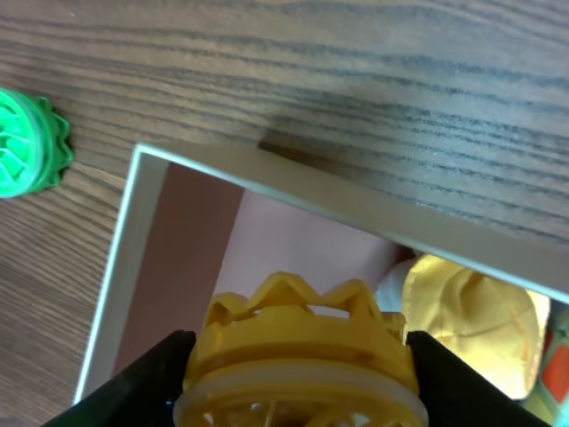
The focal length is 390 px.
[request] Give me the depth of the spot at (519, 244).
(a) 0.537 m
(b) 0.989 m
(c) 0.292 m
(d) 0.158 m
[reply] d
[request] Give me the depth of the spot at (330, 212).
(a) 0.010 m
(b) 0.085 m
(c) 0.020 m
(d) 0.041 m
[reply] b
[request] Give me the depth of the spot at (369, 106).
(a) 0.246 m
(b) 0.166 m
[reply] b
[request] Give me the depth of the spot at (200, 18).
(a) 0.176 m
(b) 0.351 m
[reply] a
